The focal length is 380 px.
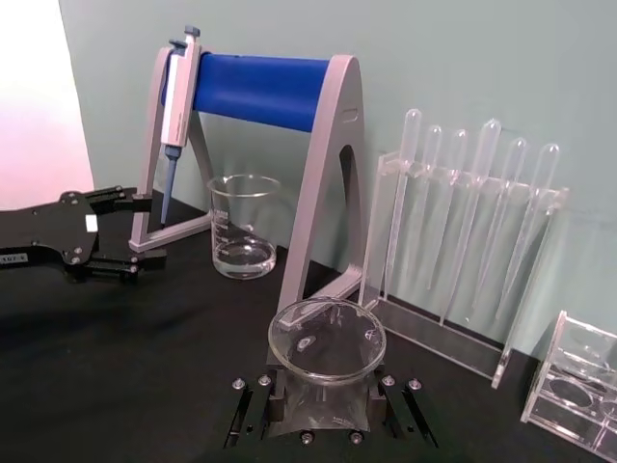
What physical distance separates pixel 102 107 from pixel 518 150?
856 millimetres

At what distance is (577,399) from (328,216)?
0.328m

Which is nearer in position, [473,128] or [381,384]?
[381,384]

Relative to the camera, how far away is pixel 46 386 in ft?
1.062

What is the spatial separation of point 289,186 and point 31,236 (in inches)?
12.88

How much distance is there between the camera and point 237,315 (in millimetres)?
424

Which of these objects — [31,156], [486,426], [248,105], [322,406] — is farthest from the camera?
[31,156]

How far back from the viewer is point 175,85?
0.439 metres

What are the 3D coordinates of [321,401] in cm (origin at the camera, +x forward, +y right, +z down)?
(14.0, 0.6, 6.3)

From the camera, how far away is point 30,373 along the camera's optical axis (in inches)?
13.18

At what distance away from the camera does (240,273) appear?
49.1 centimetres

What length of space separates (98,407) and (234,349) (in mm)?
123

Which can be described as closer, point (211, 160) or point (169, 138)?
point (169, 138)

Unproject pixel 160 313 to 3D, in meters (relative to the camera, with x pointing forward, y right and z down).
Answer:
(0.420, -0.162, 0.091)

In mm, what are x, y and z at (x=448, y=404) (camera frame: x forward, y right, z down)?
(329, 124, 151)

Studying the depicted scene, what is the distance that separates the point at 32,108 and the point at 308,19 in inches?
29.11

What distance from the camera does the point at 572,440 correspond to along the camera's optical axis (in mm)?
299

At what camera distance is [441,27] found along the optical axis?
358 millimetres

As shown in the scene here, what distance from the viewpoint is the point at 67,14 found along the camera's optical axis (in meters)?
0.820

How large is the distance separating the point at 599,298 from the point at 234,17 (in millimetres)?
541

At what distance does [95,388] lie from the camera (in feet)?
1.064

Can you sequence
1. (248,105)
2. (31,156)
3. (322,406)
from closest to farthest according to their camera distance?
(322,406) < (248,105) < (31,156)

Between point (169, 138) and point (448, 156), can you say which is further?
point (169, 138)
